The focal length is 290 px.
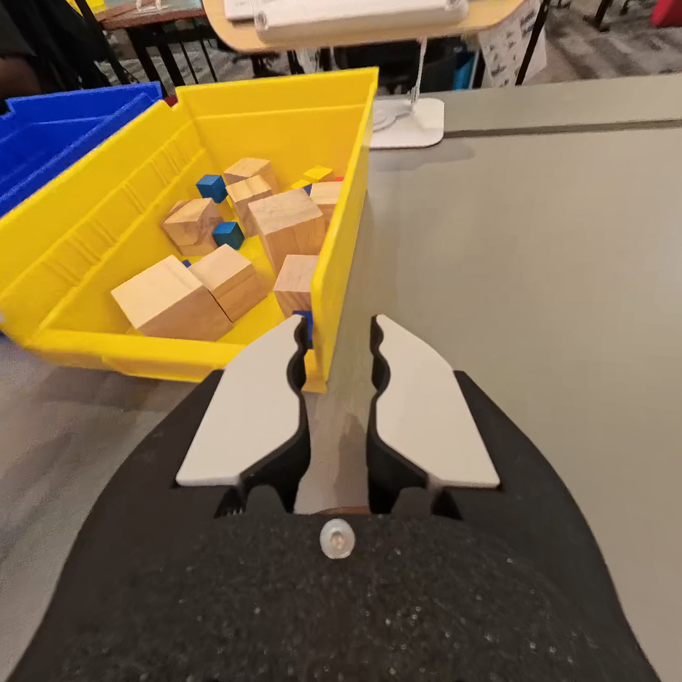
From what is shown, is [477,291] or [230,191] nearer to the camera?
[477,291]

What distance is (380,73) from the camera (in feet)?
4.44

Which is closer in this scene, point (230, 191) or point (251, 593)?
point (251, 593)

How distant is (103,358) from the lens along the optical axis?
0.582ft

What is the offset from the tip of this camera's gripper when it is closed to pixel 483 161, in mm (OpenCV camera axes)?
(174, -208, 205)

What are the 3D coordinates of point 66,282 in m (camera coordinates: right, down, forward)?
(-0.197, -0.042, 0.205)

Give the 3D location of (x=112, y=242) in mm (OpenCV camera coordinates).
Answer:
(-189, -81, 236)

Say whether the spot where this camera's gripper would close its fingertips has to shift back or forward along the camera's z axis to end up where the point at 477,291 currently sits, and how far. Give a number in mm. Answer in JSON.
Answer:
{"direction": "forward", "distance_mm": 92}

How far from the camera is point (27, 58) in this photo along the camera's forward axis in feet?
2.78

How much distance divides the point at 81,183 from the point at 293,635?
30.1cm

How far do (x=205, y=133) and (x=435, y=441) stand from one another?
15.81 inches

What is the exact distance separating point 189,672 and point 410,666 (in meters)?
0.03

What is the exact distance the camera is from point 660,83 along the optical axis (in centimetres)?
41.2

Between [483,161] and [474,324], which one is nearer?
[474,324]

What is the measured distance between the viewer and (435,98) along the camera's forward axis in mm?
464

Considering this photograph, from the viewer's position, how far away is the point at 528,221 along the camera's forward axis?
278mm

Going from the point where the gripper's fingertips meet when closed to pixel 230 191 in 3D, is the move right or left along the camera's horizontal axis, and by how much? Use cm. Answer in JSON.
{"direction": "left", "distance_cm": 11.0}

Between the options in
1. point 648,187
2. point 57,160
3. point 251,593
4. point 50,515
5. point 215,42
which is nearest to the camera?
point 251,593

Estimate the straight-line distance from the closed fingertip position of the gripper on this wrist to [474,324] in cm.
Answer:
12.7

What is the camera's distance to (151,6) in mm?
1831

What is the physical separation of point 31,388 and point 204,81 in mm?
4301

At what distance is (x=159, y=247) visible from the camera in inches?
10.93

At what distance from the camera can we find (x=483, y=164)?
1.127 feet

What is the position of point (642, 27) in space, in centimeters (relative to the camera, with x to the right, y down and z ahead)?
(275.2, -286.6, 261.3)

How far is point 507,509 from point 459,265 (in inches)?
9.15

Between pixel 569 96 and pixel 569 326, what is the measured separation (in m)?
0.45

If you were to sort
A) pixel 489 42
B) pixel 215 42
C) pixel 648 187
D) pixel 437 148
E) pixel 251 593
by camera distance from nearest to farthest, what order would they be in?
pixel 251 593, pixel 648 187, pixel 437 148, pixel 489 42, pixel 215 42
